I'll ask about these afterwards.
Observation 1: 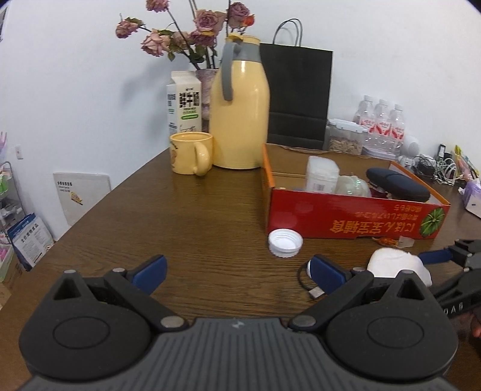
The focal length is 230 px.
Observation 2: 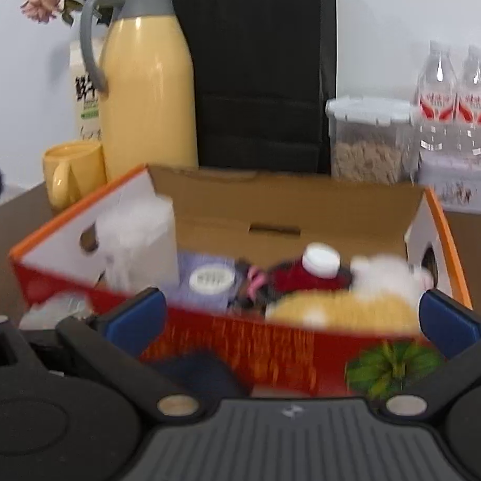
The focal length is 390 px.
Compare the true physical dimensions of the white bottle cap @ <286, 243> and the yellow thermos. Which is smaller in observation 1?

The white bottle cap

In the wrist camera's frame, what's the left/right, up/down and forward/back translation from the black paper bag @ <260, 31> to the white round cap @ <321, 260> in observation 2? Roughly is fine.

Right 7 centimeters, then down 29 centimeters, then back 22 centimeters

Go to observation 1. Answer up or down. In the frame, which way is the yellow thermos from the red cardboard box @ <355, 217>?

Up

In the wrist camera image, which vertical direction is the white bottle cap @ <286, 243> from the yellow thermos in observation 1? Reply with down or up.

Down

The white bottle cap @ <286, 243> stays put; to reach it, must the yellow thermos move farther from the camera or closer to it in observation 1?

Closer

